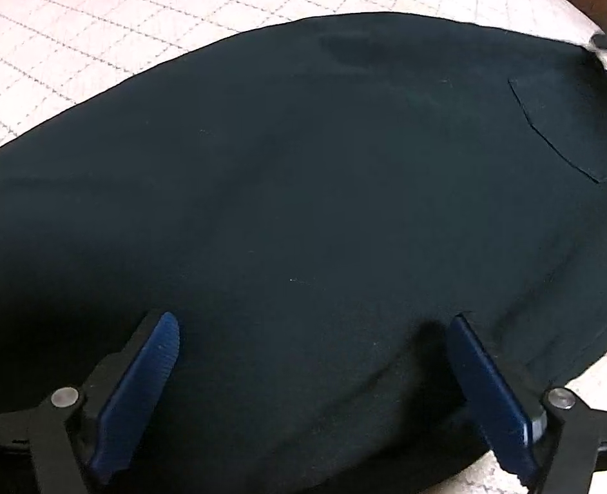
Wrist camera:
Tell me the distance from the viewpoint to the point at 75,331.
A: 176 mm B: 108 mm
B
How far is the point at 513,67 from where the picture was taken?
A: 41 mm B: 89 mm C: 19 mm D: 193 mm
D
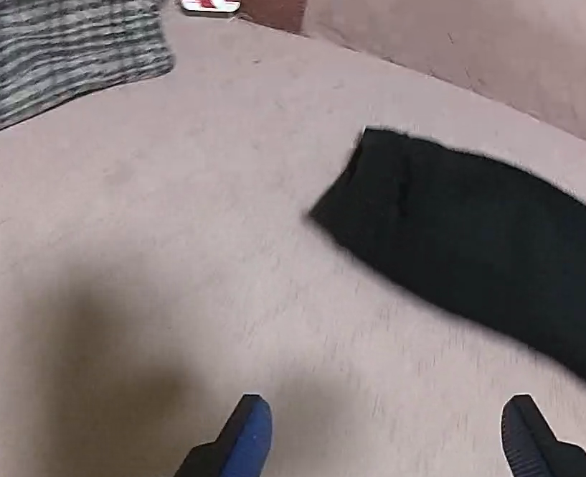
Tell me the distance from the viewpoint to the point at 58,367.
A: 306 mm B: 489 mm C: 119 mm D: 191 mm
D
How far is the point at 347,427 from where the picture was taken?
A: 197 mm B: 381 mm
A
